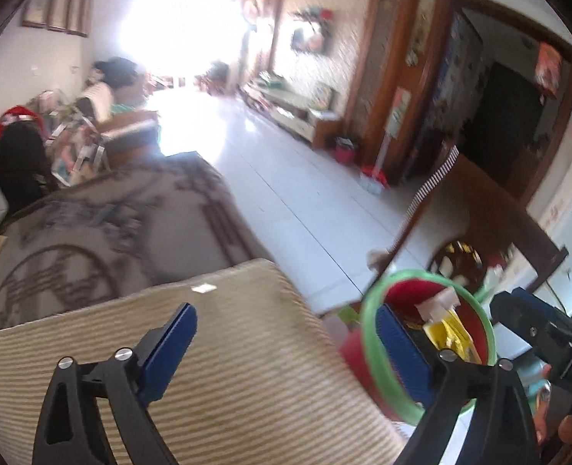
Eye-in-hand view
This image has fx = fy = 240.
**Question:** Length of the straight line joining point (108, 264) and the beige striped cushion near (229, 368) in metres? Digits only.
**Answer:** 0.264

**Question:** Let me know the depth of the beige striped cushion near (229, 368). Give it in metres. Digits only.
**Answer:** 0.241

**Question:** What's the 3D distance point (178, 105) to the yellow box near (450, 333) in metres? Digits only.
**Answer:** 4.455

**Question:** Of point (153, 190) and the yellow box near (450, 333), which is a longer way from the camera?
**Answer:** point (153, 190)

